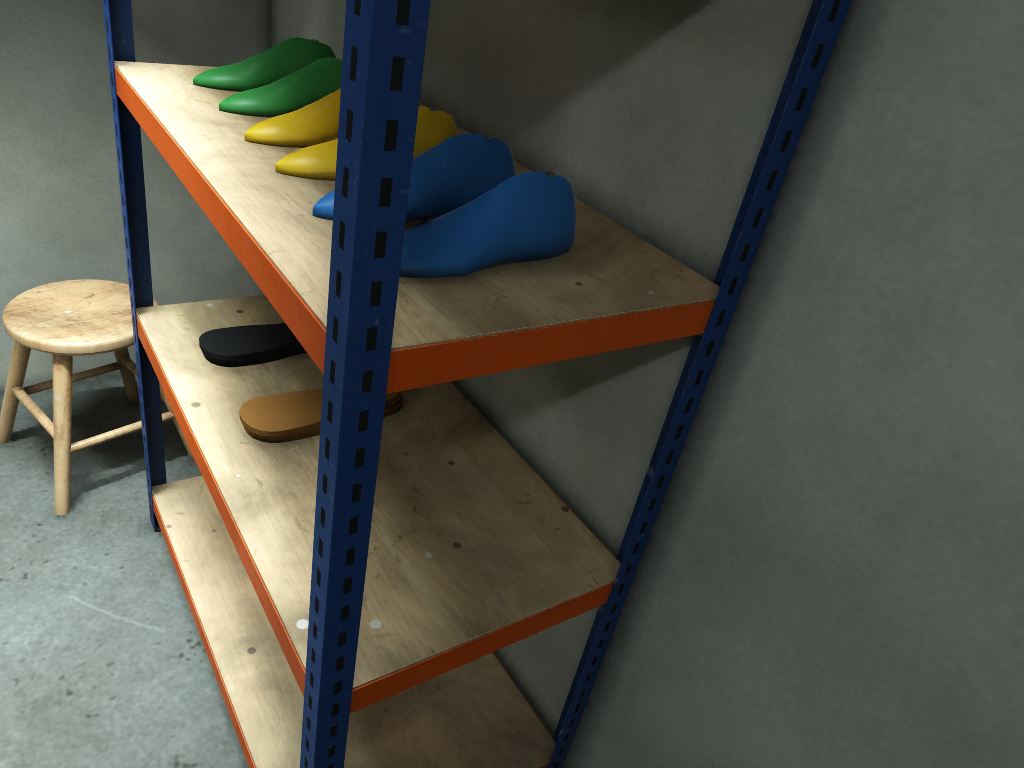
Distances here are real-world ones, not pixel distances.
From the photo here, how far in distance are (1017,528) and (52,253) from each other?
1973 mm

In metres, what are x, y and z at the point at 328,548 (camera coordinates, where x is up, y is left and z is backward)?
(-0.146, 0.163, -0.674)

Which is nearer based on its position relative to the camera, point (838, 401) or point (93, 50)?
point (838, 401)

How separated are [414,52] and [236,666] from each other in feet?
3.723

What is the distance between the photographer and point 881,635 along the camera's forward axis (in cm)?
74.7

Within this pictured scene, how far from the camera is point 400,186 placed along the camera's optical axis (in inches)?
20.26

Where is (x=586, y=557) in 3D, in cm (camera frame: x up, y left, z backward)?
(-23.9, -10.2, -104.6)

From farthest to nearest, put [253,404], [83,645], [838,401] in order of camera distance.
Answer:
[83,645]
[253,404]
[838,401]

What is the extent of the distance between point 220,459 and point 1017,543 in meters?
0.945

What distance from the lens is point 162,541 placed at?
5.275 ft

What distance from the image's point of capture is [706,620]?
3.093ft

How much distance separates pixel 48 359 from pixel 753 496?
1831 mm

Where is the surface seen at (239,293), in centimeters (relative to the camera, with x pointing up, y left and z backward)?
(25.5, 76.6, -213.8)

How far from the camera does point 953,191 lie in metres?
0.624

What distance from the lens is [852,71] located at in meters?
0.677

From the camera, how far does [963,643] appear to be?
680 millimetres

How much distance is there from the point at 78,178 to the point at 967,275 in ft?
5.997

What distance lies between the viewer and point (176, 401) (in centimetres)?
117.4

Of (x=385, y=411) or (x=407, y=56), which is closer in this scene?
(x=407, y=56)

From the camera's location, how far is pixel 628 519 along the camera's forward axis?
1.033 m

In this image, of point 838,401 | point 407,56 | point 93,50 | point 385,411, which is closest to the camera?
point 407,56

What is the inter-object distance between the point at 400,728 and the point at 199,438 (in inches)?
22.49

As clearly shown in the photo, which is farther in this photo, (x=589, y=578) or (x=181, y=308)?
(x=181, y=308)
